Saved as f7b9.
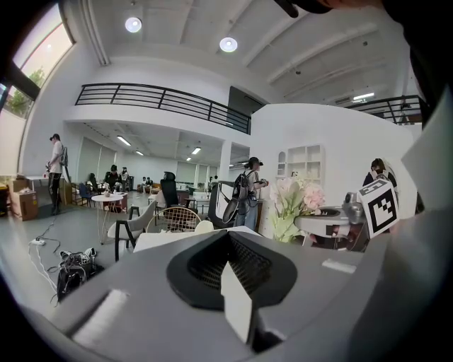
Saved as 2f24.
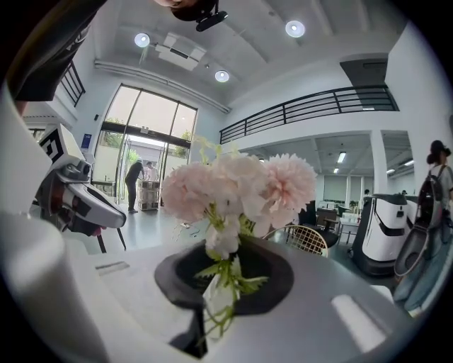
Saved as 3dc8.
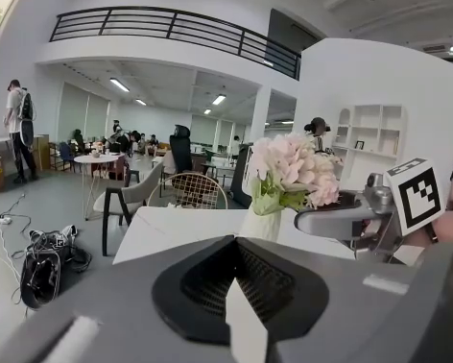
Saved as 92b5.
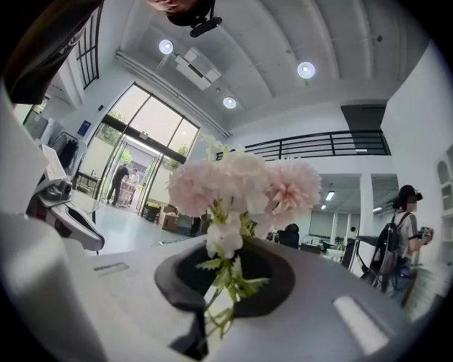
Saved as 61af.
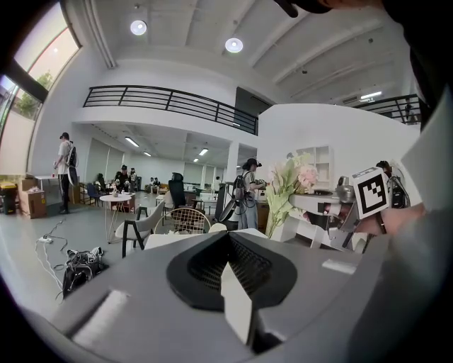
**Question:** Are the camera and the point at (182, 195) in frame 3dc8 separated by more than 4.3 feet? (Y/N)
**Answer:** Y

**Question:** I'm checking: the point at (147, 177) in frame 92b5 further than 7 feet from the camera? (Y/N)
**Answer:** Y

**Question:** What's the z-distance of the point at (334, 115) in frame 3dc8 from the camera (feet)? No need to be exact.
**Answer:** 7

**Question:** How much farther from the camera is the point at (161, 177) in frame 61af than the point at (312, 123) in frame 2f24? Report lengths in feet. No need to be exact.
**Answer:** 12

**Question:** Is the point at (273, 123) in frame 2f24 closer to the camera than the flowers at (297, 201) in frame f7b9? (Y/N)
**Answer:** N

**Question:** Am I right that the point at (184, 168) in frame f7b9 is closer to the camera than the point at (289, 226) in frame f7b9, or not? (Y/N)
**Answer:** N

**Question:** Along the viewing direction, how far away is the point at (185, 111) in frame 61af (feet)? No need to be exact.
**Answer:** 9

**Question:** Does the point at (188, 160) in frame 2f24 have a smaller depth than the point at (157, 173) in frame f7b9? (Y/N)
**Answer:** Y

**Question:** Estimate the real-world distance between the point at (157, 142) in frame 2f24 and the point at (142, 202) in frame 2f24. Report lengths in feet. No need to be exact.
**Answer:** 8

